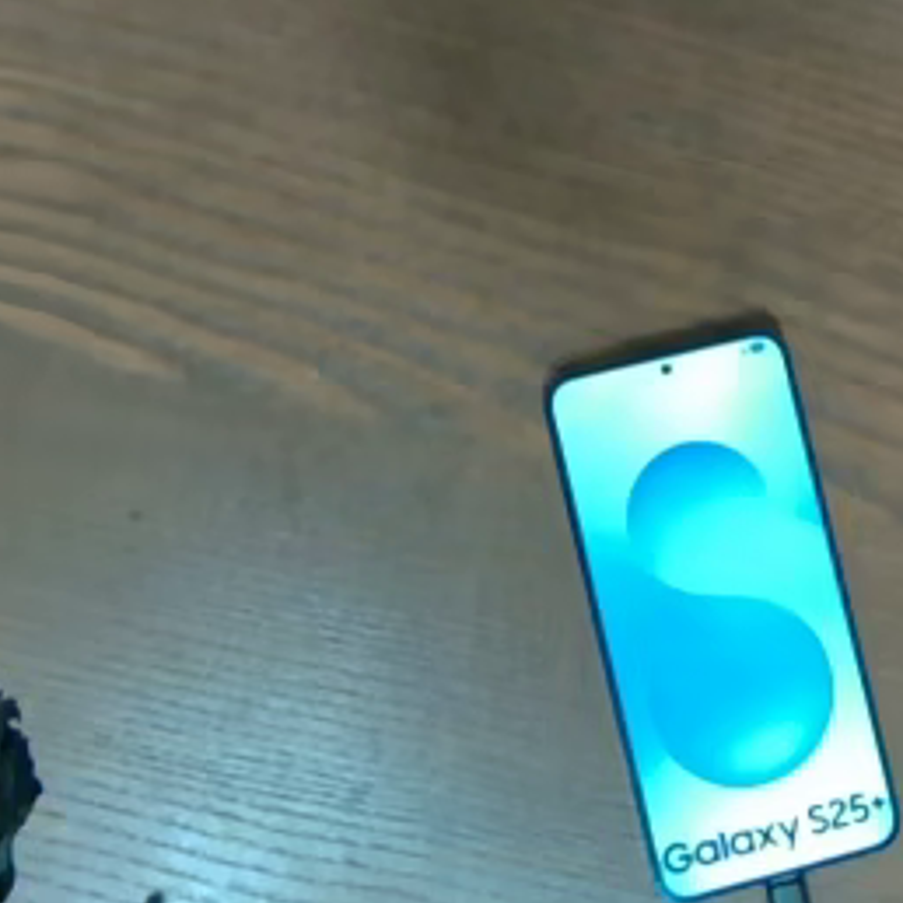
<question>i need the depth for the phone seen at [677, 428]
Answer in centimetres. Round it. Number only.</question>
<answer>34</answer>
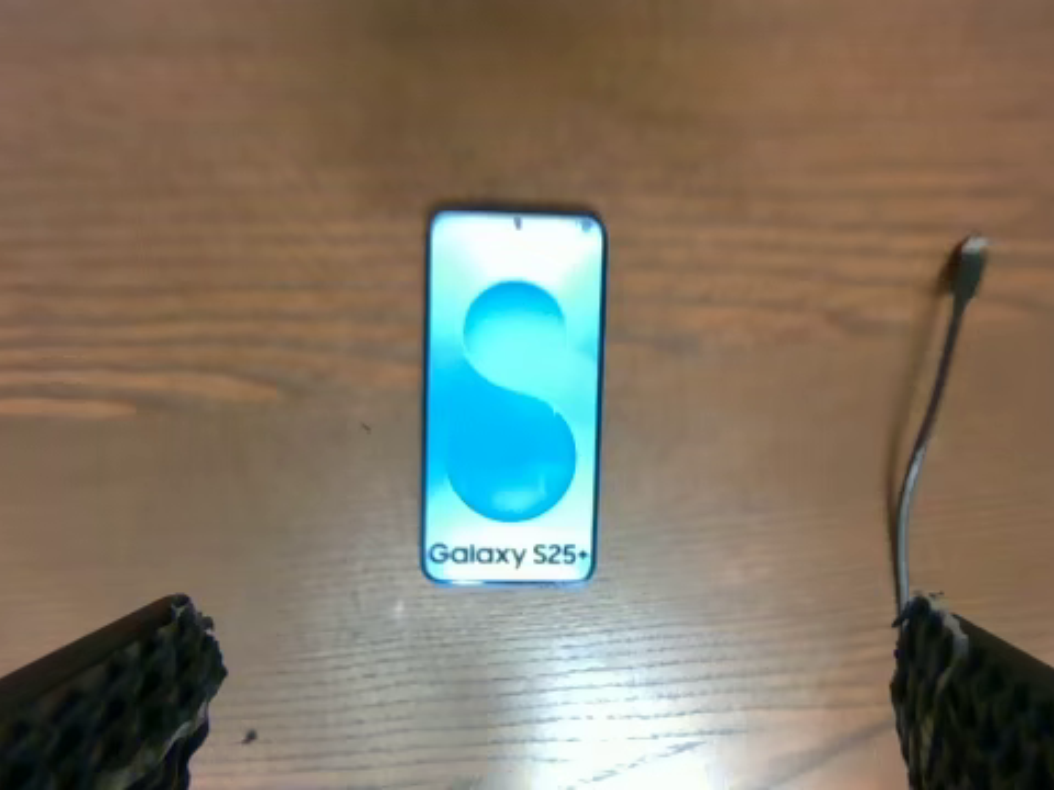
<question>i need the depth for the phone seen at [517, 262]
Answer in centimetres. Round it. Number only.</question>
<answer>30</answer>
